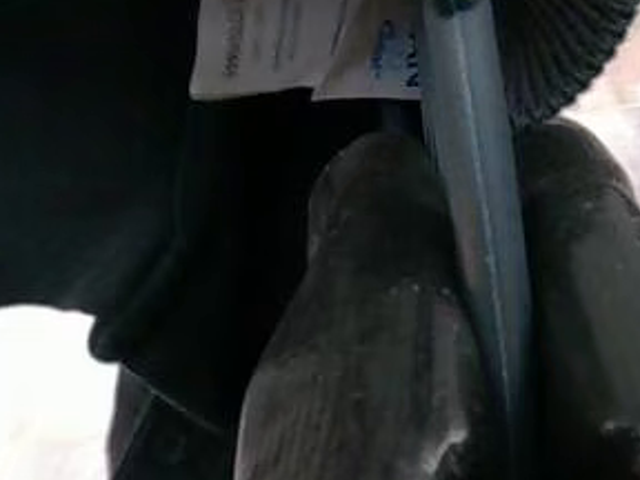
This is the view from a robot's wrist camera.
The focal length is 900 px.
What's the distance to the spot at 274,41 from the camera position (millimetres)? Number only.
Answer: 119
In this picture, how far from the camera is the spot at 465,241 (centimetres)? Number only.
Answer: 7
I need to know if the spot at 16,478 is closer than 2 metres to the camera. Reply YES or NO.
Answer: YES
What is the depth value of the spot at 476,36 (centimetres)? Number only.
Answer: 7
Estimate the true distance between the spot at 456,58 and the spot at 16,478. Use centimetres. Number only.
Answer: 86
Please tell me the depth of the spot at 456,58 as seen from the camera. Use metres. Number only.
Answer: 0.07
